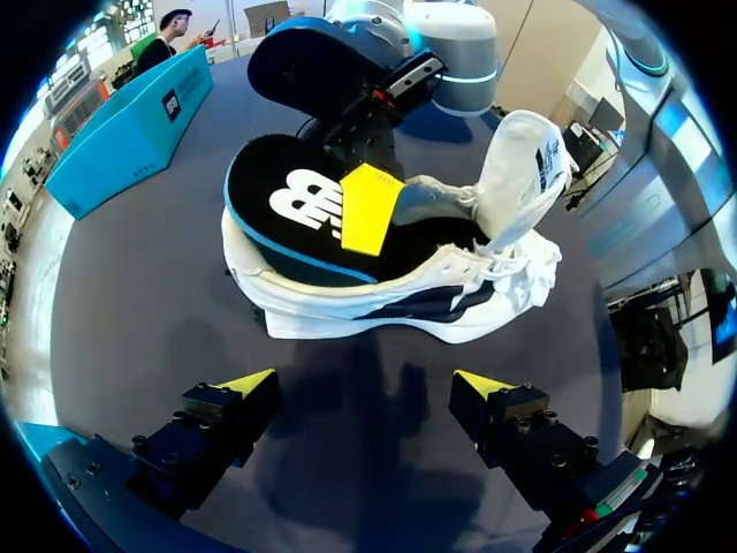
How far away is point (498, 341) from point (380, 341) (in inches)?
4.64

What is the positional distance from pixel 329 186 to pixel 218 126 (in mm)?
375

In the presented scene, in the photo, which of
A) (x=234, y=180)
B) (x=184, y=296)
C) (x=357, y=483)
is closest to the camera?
(x=234, y=180)

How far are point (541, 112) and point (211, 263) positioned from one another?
2911mm

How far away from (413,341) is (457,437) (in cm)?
10.0

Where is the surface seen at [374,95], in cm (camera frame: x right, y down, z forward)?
(0.5, -10.8, 11.1)

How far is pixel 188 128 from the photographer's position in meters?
0.297

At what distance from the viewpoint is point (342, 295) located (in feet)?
0.383

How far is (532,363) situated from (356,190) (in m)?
0.242

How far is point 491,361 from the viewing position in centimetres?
20.2

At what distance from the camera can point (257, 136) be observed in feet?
0.942

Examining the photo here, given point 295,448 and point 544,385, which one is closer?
point 295,448

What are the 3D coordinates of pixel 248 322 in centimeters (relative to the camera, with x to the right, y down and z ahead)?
(-10.4, 3.6, 19.5)

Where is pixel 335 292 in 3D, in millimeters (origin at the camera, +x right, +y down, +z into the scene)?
(-15, 5, 116)

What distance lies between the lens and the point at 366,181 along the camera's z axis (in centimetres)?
10.5

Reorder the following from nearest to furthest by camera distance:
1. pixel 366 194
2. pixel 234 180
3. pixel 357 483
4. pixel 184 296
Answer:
pixel 234 180 < pixel 366 194 < pixel 357 483 < pixel 184 296

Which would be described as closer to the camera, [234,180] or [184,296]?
[234,180]

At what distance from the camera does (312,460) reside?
0.516 ft

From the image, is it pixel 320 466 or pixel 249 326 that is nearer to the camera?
pixel 320 466

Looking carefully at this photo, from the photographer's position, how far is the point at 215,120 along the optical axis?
0.305 m

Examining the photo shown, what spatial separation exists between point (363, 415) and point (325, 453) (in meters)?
0.047

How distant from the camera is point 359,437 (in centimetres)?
16.9

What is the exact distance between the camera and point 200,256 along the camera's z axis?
8.34 inches
